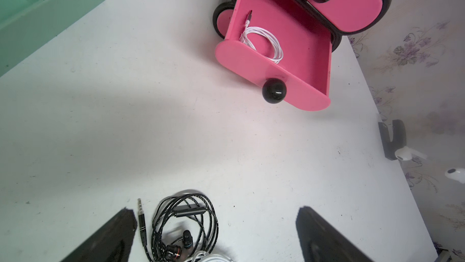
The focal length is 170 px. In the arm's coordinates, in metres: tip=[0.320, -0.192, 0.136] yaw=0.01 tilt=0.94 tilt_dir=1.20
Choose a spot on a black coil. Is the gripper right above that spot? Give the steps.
Black coil: at (189, 211)
Spot straight below the gripper: (169, 203)
Gap right in the picture ≈ 0.024 m
Gap up in the picture ≈ -0.008 m
Picture right, in the arm's axes = (cos(yaw), sin(yaw)) = (cos(0.01), sin(0.01)) = (1.000, 0.010)
Picture up, in the arm's axes = (-sin(yaw), cos(yaw)) = (-0.010, 1.000)
Move = gap right * picture right + gap up * picture up = 0.024 * (1.000, 0.010) + (-0.008) * (-0.010, 1.000) = (0.024, -0.008) m
Target = tip + move = (0.320, -0.192) + (0.024, -0.008) = (0.344, -0.200) m
Distance to move = sqrt(0.024^2 + (-0.008)^2) = 0.025 m
Lined up (within 0.02 m)? 0.025 >= 0.02, so no
